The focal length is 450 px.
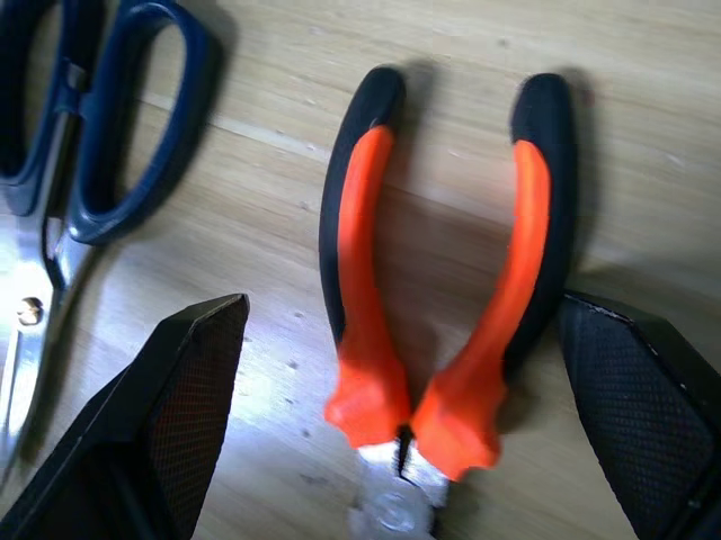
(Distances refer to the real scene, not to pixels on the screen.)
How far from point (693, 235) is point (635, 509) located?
61mm

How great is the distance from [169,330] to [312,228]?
0.059 meters

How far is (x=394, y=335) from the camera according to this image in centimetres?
11.6

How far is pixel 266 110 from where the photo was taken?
0.129 metres

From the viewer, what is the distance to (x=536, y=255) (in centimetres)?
9.7

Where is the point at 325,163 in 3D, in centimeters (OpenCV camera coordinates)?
(-0.8, -2.9, 12.3)

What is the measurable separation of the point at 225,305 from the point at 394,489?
0.203ft

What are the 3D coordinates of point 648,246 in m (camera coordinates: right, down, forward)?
(0.067, -0.005, 0.099)

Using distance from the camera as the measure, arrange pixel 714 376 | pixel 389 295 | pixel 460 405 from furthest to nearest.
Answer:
pixel 389 295 > pixel 460 405 > pixel 714 376

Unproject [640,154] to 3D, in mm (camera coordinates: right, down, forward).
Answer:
(65, -26, 100)

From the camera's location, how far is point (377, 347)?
10.8 centimetres

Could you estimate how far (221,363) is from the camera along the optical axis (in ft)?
0.278

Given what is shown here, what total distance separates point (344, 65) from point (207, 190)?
5.5 cm

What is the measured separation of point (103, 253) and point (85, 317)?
24mm

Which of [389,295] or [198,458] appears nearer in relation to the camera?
[198,458]

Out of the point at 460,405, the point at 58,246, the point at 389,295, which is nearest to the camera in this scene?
the point at 460,405

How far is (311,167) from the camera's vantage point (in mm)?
125

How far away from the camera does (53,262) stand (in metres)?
0.146

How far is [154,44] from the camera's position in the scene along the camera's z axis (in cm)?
13.9

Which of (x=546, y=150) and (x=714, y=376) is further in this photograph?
(x=546, y=150)

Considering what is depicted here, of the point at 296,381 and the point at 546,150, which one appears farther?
the point at 296,381

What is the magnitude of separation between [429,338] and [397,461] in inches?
1.22

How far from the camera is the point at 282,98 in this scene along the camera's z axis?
12.7 cm
